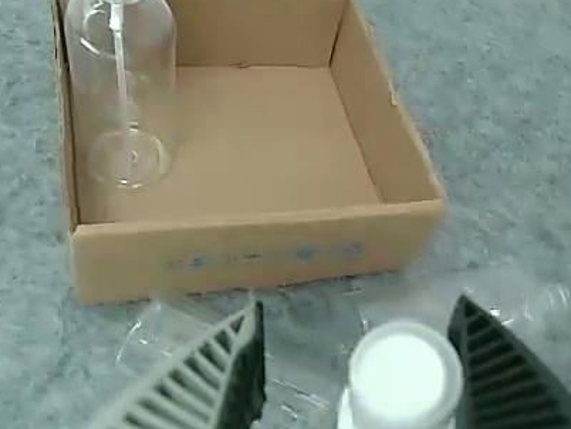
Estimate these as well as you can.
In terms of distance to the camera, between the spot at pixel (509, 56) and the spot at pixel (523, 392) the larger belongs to the spot at pixel (509, 56).
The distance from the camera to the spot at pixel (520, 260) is 39.3 centimetres.
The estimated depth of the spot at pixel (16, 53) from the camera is 44.1 centimetres.
